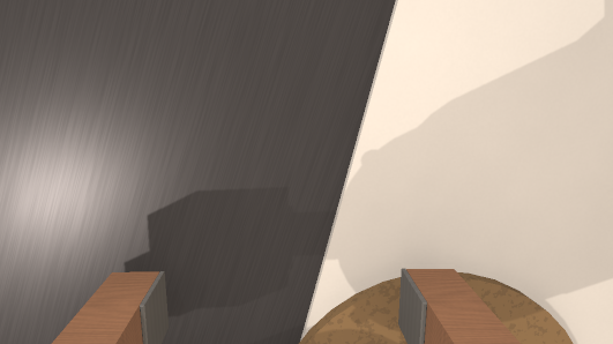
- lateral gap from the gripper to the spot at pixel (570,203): Right: 8.6 cm.
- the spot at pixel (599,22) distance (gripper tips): 11.6 cm.
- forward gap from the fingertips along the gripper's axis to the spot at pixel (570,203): 1.0 cm.
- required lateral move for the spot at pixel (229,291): Left.
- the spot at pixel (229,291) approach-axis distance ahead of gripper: 0.5 cm.
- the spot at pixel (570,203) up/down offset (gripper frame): Up: 2.5 cm.
